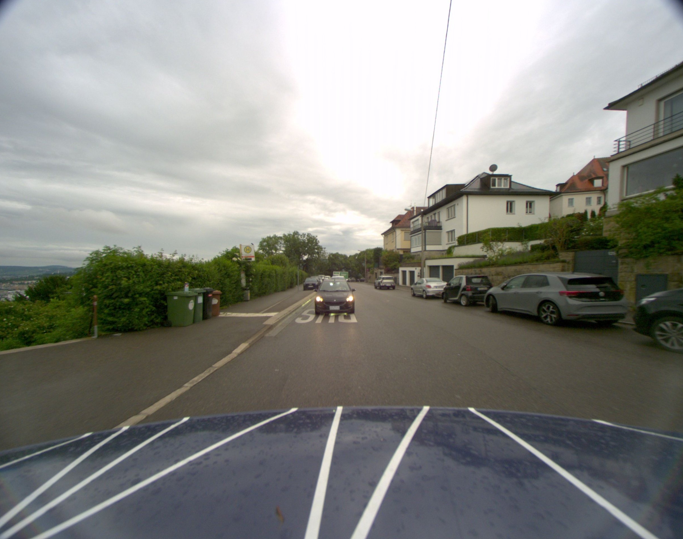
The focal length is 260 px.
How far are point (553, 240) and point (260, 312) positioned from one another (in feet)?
53.8

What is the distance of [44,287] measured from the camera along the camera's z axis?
34326 millimetres

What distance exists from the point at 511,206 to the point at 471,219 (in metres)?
5.51

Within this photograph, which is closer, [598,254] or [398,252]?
[598,254]

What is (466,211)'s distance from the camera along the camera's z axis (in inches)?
1211

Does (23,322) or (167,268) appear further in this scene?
(23,322)

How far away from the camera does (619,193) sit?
14021 millimetres

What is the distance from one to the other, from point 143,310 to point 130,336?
0.67m

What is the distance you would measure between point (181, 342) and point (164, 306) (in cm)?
165

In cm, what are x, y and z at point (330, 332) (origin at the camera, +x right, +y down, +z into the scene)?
(-33, 189, 755)

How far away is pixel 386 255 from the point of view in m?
45.3

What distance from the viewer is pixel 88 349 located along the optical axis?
213 inches

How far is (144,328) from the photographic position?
261 inches

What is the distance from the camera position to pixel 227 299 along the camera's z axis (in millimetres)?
12459

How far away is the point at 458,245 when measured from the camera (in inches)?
1045

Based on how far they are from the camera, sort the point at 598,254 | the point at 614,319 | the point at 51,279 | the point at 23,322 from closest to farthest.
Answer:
the point at 614,319, the point at 598,254, the point at 23,322, the point at 51,279

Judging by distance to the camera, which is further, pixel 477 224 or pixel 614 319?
pixel 477 224

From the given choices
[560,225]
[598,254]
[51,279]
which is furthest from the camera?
[51,279]

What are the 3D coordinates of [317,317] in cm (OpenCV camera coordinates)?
(-101, 199, 1050)

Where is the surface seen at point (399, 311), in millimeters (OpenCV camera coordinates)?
(2544, 1890, 11251)

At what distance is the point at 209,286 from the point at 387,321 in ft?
22.4

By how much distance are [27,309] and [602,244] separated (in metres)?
39.8

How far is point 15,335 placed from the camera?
19.2m
